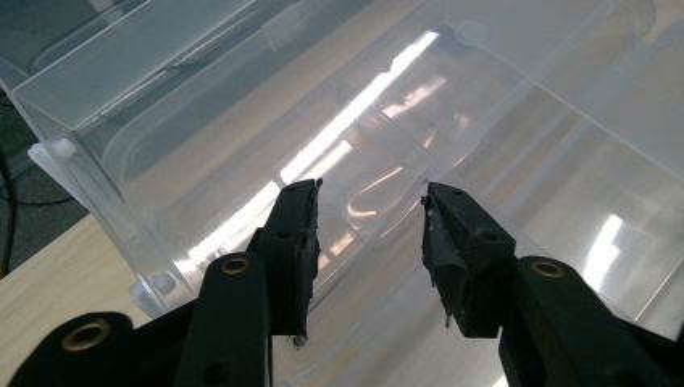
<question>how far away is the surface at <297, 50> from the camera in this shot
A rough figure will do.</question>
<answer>0.33 m</answer>
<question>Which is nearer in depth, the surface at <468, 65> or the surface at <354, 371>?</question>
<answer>The surface at <354, 371></answer>
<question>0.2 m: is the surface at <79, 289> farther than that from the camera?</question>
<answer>Yes</answer>
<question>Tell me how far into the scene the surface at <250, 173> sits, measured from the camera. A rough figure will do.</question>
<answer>0.29 m</answer>
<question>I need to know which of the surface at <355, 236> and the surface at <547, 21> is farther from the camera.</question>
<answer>The surface at <547, 21></answer>
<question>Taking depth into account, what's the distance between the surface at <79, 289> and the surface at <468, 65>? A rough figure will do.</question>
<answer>0.37 m</answer>
